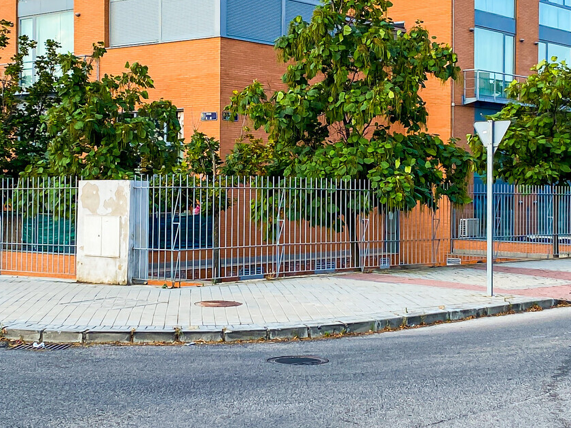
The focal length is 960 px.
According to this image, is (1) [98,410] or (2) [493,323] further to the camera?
(2) [493,323]

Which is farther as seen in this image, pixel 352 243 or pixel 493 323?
pixel 352 243

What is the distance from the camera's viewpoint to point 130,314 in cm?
1318

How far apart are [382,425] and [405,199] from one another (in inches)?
479

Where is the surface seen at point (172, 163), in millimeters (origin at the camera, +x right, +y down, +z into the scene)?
(-2443, -1108, 20903)

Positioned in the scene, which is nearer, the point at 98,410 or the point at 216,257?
the point at 98,410

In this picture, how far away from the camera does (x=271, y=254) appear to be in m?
18.5

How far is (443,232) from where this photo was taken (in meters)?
22.5

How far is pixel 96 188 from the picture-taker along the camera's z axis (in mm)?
16887

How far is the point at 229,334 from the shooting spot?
12.0 metres

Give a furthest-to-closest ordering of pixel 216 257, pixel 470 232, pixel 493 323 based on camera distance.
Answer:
pixel 470 232 > pixel 216 257 > pixel 493 323

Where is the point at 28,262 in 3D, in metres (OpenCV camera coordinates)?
(-4.89, 0.91, 18.56)

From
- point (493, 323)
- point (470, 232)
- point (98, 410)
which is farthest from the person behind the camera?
point (470, 232)

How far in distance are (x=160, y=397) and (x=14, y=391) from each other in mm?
1318

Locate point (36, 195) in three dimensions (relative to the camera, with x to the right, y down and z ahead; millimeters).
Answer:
(-4717, -379, 18312)

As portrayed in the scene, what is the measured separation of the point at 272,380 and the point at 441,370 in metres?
1.75

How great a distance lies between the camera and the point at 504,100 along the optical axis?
117 ft

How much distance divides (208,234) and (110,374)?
8.19 metres

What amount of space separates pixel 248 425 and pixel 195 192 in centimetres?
1025

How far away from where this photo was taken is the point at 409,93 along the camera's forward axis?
1980cm

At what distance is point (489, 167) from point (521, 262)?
8.21 m

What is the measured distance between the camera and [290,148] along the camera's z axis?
2026 cm

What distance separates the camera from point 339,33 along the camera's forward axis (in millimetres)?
19668
